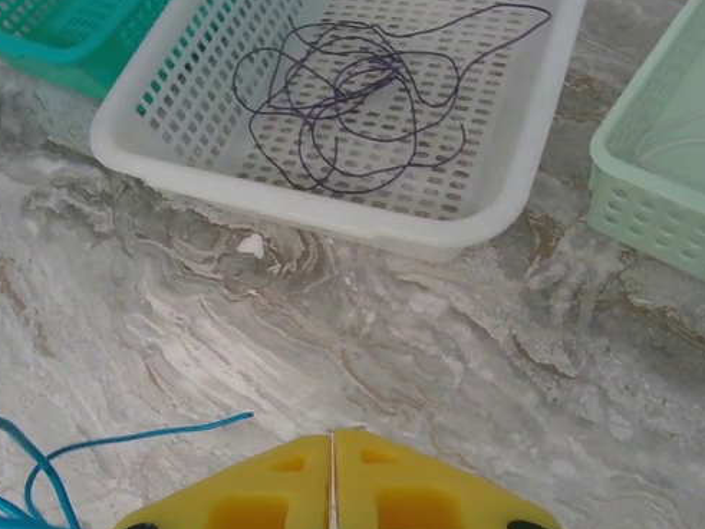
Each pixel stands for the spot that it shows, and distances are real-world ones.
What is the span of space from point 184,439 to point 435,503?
309mm

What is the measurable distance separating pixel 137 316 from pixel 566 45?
0.323 m

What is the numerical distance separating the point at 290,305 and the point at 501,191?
168 mm

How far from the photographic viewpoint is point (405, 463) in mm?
80

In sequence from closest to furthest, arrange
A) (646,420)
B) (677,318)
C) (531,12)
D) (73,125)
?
(646,420) < (677,318) < (531,12) < (73,125)

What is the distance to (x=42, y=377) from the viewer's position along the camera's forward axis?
0.385 meters

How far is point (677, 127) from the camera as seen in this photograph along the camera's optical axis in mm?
378

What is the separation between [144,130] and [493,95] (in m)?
0.250

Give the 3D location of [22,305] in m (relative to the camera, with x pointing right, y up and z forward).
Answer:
(-0.254, -0.032, 0.417)

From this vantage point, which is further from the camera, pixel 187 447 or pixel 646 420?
pixel 187 447

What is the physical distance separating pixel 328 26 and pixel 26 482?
16.48 inches

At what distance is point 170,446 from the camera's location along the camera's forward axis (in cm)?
34.7

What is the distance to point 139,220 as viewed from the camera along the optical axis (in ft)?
1.421

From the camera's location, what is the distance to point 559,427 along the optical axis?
0.314m

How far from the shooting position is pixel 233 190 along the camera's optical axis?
293mm

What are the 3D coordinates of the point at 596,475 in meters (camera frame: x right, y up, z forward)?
(0.127, -0.110, 0.300)

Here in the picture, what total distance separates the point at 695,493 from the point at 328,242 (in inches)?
9.89

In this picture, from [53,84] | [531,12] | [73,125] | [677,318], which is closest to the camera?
[677,318]

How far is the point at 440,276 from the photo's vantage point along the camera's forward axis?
366mm

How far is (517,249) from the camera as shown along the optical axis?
0.366m

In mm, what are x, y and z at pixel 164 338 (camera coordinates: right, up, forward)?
(-130, -51, 382)

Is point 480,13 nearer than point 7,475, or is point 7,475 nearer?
point 7,475

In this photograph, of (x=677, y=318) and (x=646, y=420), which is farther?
(x=677, y=318)
